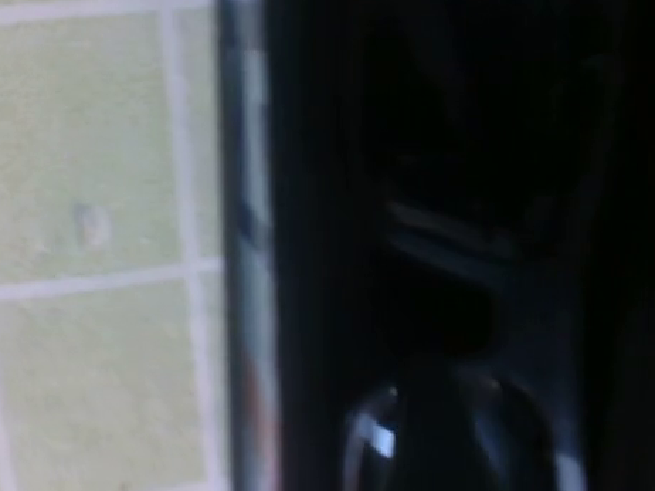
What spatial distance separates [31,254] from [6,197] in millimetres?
11

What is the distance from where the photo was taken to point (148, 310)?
0.16m

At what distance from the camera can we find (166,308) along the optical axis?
157 mm

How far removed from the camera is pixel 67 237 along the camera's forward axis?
0.489 ft

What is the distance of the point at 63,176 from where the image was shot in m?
0.15

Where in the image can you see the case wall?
(244, 186)

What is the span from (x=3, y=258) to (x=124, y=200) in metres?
0.02

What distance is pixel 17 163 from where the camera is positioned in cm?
14.4

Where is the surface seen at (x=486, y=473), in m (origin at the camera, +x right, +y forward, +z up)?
(0.014, 0.077, -0.020)

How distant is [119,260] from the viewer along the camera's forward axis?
152mm

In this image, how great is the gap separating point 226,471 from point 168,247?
1.89 inches

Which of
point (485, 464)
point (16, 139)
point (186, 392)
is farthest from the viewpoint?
point (186, 392)

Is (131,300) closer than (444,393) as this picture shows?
No

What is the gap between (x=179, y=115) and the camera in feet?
0.48

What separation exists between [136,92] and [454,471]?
9.3cm

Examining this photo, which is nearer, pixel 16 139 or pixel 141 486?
pixel 16 139

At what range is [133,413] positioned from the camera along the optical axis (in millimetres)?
162

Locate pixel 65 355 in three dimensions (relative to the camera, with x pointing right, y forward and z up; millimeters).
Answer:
(-48, 155, -20)
